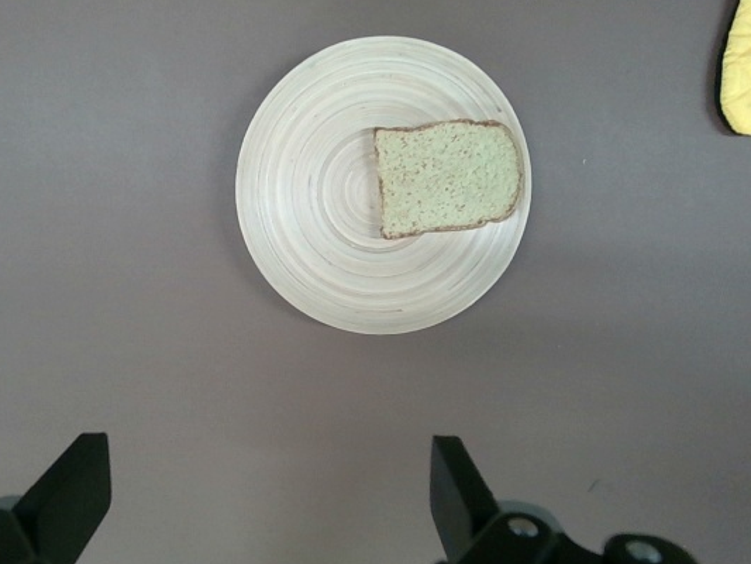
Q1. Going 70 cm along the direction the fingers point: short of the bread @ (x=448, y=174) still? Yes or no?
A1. no

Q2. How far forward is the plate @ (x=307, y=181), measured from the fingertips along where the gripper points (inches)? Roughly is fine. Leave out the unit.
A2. 17

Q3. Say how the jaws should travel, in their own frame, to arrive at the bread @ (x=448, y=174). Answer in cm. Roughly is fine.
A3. right 16, up 12, forward 40

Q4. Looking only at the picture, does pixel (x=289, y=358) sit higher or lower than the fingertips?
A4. higher

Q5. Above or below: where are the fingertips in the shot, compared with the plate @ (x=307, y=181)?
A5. below

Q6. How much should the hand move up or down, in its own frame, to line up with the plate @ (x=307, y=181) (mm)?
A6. up 110

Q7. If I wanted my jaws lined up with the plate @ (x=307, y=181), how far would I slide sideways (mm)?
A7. right 13

